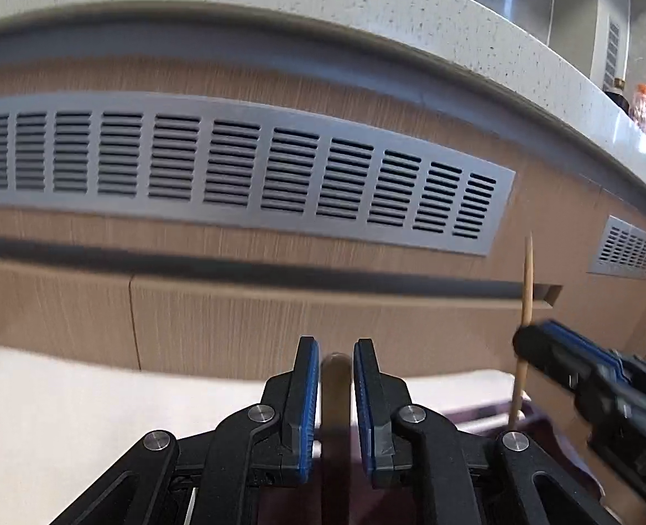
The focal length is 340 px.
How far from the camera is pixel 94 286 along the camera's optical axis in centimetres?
21.2

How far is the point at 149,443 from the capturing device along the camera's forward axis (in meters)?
0.065

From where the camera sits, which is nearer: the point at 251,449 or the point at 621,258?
the point at 251,449

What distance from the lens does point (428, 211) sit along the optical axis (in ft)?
0.793

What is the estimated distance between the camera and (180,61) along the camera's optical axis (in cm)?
16.0

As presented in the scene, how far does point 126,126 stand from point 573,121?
0.329 m

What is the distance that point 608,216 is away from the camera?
0.299 m

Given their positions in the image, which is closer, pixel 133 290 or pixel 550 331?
pixel 550 331

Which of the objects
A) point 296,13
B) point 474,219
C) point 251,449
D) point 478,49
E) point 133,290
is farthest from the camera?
point 474,219

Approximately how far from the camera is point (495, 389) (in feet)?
1.023

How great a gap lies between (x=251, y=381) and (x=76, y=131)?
0.773 ft

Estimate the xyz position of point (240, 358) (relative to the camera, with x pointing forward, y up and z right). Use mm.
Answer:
(267, -79, -68)

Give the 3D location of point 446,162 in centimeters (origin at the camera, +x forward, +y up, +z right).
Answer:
(22.6, 7.1, 8.9)

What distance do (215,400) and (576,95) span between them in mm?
386

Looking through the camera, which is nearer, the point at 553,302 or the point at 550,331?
the point at 550,331

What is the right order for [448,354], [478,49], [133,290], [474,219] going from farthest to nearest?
[448,354] → [474,219] → [133,290] → [478,49]

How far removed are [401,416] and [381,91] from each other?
0.190m

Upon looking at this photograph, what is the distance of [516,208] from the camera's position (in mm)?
260

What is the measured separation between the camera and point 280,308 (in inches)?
10.01

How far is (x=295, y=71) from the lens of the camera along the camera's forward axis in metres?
0.179

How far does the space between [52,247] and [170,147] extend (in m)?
0.123

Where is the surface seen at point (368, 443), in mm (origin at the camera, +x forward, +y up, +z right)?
(71, -42, 10)

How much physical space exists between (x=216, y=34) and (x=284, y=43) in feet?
0.135
